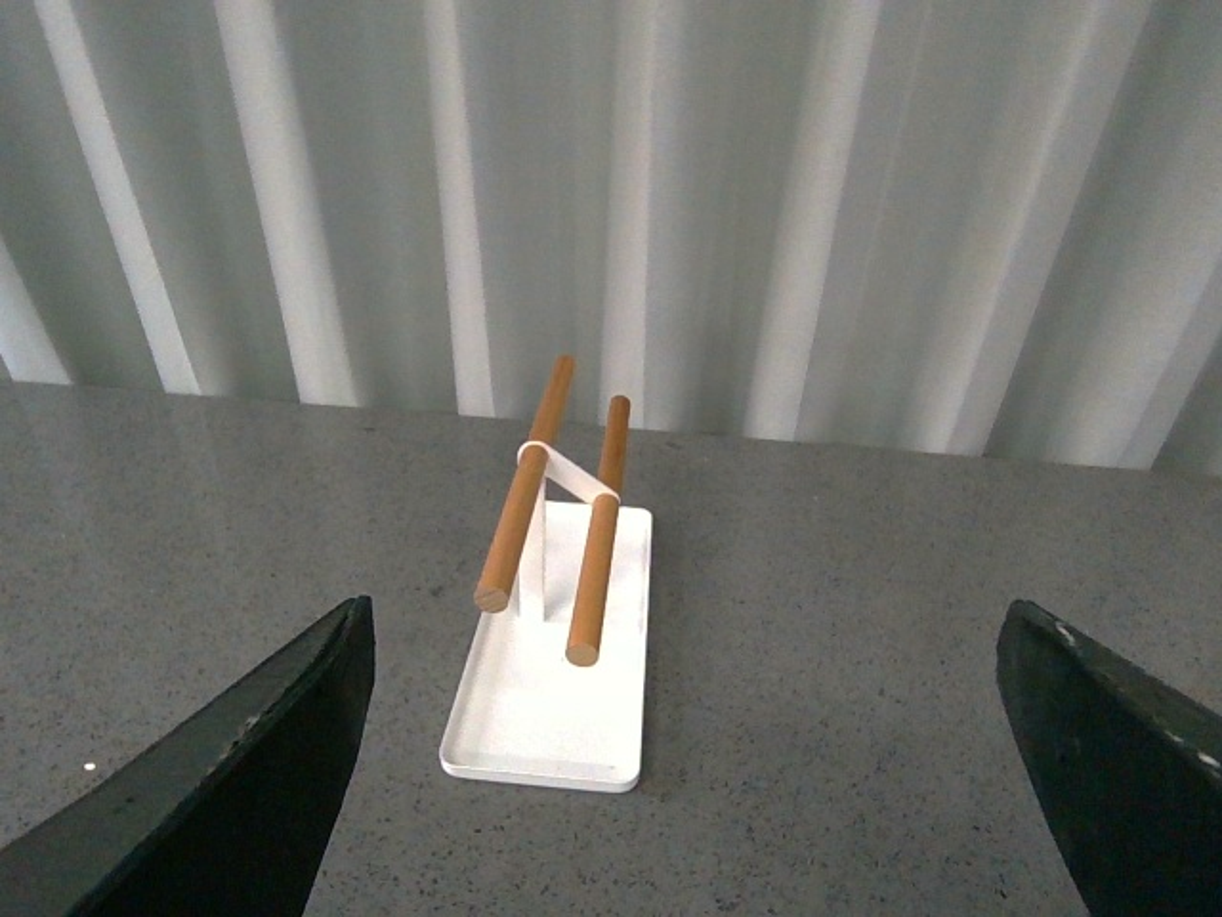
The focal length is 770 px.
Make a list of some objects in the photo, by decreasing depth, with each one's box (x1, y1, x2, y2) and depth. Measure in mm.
- white stand: [439, 447, 651, 793]; 429 mm
- brown wooden rod: [565, 395, 630, 667]; 343 mm
- brown wooden rod: [474, 355, 575, 611]; 328 mm

